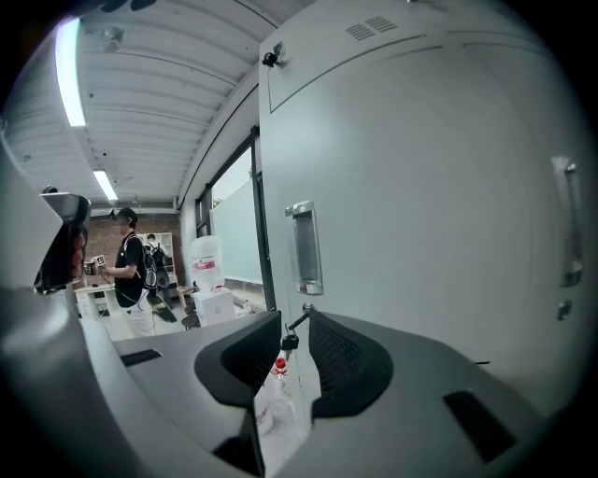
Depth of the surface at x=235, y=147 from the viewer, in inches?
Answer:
About 64.5 inches.
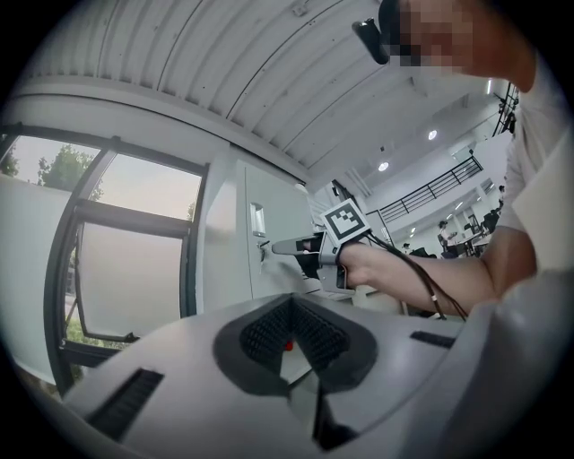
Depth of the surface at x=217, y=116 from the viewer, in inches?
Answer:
About 36.9 inches.
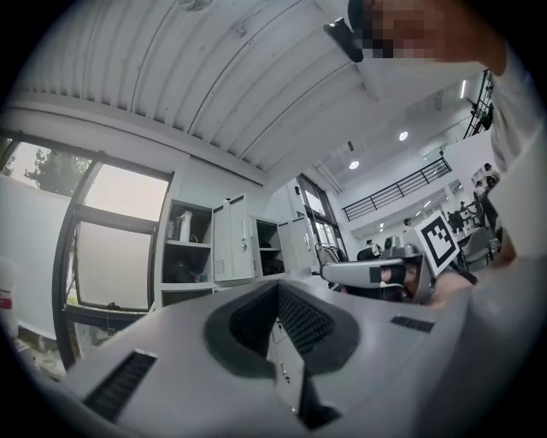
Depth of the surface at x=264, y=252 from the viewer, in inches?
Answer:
About 42.1 inches.
